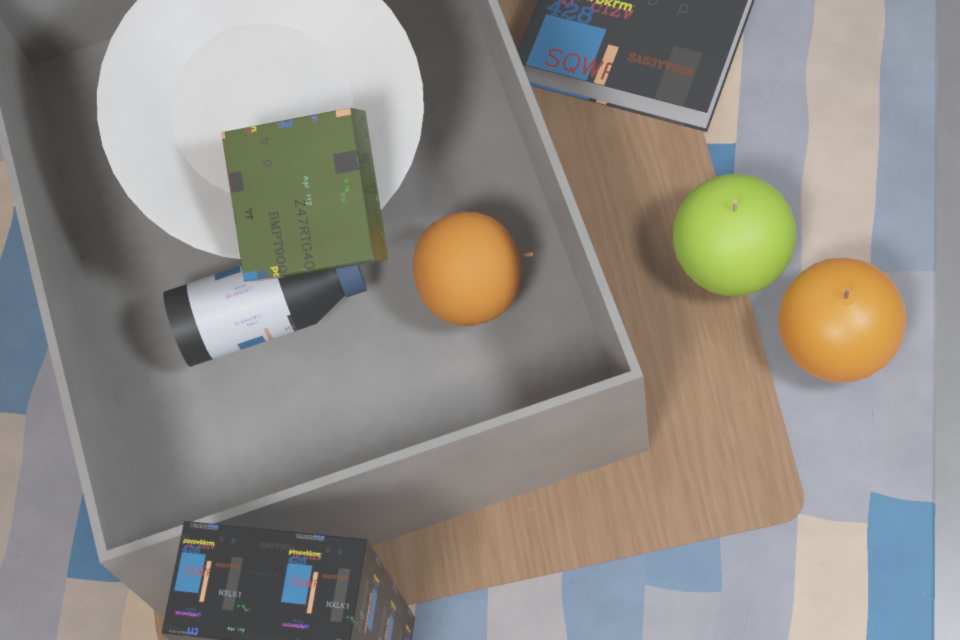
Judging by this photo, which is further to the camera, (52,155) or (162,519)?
(52,155)

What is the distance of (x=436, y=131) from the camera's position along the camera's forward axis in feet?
3.782

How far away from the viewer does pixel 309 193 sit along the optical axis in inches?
39.33

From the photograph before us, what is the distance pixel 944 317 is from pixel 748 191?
0.783 metres

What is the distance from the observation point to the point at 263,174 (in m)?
1.006

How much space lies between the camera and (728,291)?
3.464 ft

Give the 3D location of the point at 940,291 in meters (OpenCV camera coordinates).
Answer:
(0.453, -0.028, 1.774)

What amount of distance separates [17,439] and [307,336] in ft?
0.619

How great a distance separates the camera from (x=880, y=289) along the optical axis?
1015mm

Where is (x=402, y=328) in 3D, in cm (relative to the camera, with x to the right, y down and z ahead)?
(-4.7, 0.5, 110.2)

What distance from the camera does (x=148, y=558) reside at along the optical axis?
958 millimetres

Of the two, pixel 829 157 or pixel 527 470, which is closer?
pixel 527 470

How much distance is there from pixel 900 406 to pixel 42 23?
0.595 m

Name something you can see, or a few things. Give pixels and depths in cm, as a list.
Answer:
- box [304,195]: 100.0 cm

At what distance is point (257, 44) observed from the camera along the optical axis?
1074 millimetres

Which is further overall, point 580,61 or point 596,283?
point 580,61

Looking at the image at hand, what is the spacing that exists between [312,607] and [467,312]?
241mm

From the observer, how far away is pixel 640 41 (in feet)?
3.726
